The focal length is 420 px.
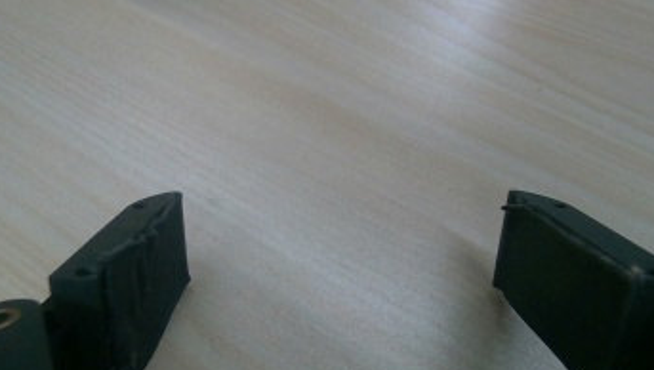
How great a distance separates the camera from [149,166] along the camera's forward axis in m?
0.12

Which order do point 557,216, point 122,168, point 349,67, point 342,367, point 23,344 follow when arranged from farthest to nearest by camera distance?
point 349,67 → point 122,168 → point 342,367 → point 557,216 → point 23,344

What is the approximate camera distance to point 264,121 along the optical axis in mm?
130

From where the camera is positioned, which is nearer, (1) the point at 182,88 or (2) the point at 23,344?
(2) the point at 23,344

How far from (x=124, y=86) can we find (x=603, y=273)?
0.449 ft

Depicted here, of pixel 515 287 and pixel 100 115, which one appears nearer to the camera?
pixel 515 287

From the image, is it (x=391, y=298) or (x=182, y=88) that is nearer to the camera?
(x=391, y=298)

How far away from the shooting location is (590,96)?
141mm

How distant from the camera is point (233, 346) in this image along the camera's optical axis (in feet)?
0.33

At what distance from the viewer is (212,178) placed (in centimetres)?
12.0

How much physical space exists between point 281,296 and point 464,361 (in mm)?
47

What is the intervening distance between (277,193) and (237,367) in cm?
4.7

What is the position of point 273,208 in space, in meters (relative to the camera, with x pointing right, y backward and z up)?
(-0.015, -0.116, -0.007)

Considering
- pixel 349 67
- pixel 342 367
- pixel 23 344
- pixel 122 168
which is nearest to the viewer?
pixel 23 344

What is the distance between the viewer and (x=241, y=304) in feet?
0.34

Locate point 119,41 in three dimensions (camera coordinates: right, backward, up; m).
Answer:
(-0.074, -0.143, 0.051)

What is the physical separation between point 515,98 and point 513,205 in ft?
0.22

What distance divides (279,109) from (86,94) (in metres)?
0.06

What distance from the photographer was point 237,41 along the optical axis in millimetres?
145

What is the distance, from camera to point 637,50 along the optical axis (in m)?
0.15

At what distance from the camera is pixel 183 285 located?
0.10 meters

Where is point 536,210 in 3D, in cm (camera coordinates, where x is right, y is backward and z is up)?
(3.9, -8.0, -0.5)

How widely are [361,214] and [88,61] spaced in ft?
0.35
